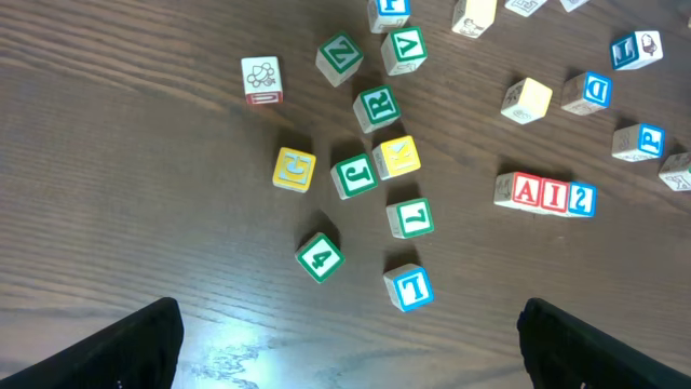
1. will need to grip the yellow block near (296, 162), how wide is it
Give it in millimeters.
30 millimeters.
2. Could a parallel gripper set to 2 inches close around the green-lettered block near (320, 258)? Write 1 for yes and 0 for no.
1
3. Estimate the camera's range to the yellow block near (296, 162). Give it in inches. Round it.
11 inches.
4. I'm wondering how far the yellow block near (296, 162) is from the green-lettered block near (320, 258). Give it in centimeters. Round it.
8 centimeters.
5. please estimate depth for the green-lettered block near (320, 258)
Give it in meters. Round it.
0.29 meters.
